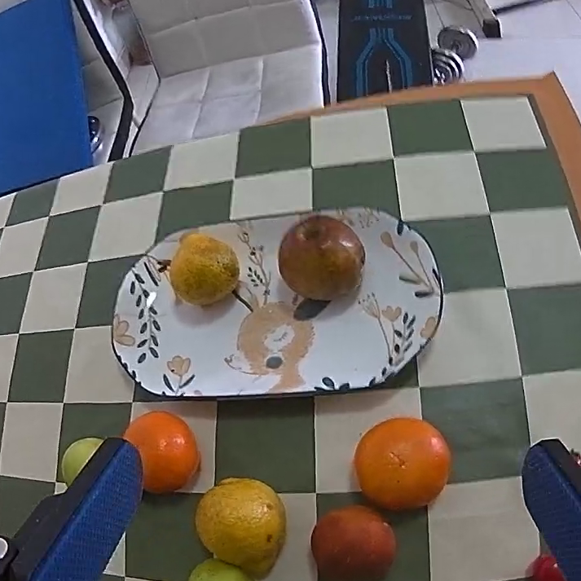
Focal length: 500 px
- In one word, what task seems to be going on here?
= Sorting
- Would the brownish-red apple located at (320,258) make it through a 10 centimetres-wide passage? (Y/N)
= Y
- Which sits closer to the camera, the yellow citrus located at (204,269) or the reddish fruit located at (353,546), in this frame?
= reddish fruit
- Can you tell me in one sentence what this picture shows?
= A gripper with blue pads is over a table with a green and white checkered cloth, where two pieces of fruit sit on a decorated plate and several more lie in front of it.
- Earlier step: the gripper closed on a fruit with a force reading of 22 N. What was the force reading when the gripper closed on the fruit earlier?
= The force reading was 22 N.
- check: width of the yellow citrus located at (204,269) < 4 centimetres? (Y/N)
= N
